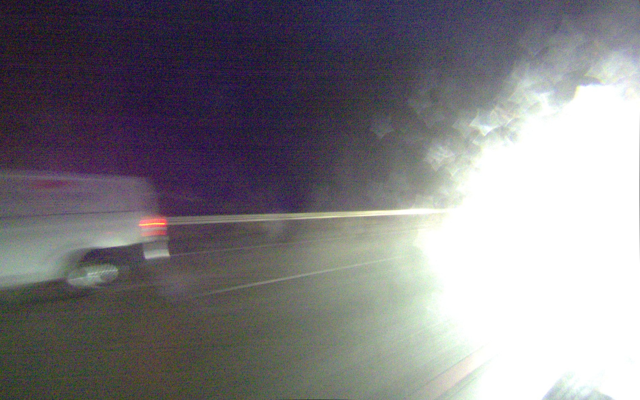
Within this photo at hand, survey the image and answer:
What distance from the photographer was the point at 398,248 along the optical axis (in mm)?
9904

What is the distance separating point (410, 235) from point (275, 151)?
24.2m

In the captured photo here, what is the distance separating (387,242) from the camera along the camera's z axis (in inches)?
432

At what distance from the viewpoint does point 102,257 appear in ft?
16.8

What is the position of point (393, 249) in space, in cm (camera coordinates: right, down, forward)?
(226, 150, 964)

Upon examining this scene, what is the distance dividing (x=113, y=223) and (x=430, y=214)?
26.3m

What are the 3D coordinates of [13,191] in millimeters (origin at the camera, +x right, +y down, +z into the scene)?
(-4146, -62, 4537)

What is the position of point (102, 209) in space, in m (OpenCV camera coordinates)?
(-3.34, 0.20, 5.17)

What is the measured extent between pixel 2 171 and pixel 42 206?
64 centimetres

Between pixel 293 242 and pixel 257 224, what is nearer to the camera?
pixel 293 242

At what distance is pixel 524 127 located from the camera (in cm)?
6909

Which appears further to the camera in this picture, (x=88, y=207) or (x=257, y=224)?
(x=257, y=224)

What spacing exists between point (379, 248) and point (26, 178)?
805cm

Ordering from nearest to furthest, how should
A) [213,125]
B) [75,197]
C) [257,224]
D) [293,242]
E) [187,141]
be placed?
1. [75,197]
2. [293,242]
3. [257,224]
4. [187,141]
5. [213,125]

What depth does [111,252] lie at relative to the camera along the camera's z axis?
520cm

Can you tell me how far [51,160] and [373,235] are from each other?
34.3ft

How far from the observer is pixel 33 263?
4.60 m

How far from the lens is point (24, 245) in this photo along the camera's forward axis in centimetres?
451

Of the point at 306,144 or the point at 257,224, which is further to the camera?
the point at 306,144

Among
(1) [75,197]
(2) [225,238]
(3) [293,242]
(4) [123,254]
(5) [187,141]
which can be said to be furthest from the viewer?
(5) [187,141]

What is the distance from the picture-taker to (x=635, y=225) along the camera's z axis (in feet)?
50.2

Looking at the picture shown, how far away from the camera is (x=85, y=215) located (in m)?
5.01

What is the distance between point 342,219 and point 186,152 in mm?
13273
